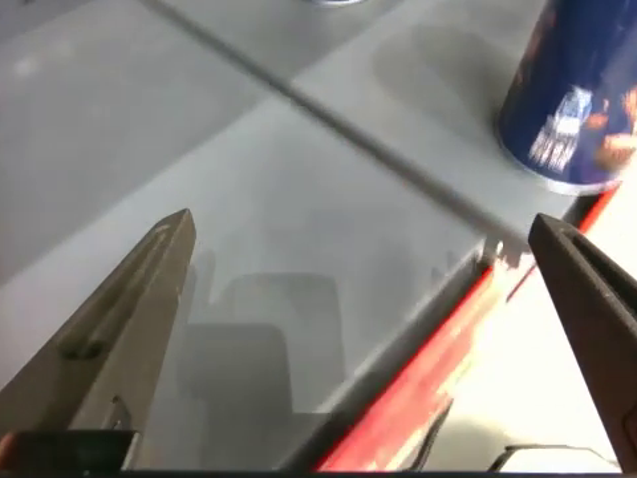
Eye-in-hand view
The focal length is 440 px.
What's the straight distance from the red strip at (441, 359) over to the shelf at (305, 199)?
[A] 9.1 cm
[B] 19.2 cm
[C] 4.4 cm
[D] 2.1 cm
Answer:
[A] 9.1 cm
Along the optical axis, what's the offset from the shelf at (305, 199) to pixel (240, 55)?
[A] 8.1 cm
[B] 5.3 cm
Answer:
[B] 5.3 cm
Is pixel (11, 177) less than 9.7 cm from the camera?
[A] No
[B] Yes
Answer:
[A] No
